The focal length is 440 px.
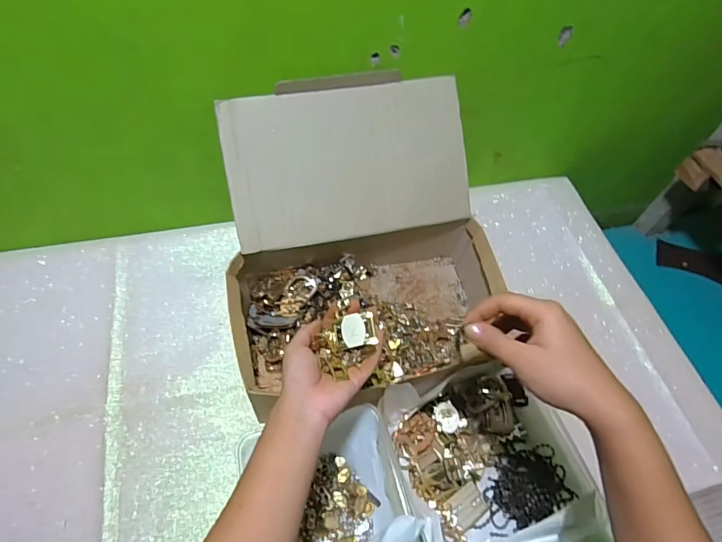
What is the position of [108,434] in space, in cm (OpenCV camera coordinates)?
(-30.6, 19.8, 53.6)

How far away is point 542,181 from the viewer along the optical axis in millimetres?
812

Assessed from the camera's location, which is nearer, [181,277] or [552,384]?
[552,384]

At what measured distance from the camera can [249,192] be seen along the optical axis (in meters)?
0.559

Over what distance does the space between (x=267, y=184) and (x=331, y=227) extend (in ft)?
0.330

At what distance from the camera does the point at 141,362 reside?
58.6 centimetres

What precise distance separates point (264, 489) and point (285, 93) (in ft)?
1.471

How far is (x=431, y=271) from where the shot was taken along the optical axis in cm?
69.3

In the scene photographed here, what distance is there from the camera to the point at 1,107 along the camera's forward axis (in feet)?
1.650

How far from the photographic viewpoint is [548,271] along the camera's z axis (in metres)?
0.717

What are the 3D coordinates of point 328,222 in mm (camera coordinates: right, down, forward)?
(-44, -67, 598)

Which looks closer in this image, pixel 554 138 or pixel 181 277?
pixel 181 277

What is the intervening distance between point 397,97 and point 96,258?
0.510 m

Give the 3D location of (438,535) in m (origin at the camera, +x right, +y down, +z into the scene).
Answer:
(0.083, 0.286, 0.486)

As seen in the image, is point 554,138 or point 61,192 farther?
point 554,138

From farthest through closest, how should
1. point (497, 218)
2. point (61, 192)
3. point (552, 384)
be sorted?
point (497, 218), point (61, 192), point (552, 384)

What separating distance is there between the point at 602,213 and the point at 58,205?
0.989 m

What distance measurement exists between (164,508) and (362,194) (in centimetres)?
44.4

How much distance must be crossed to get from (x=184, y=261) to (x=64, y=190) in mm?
184

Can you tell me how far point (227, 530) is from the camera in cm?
32.6

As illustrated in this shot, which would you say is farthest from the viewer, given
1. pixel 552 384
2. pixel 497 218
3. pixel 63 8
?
pixel 497 218

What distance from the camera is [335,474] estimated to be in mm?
515

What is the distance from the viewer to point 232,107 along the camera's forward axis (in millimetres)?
543
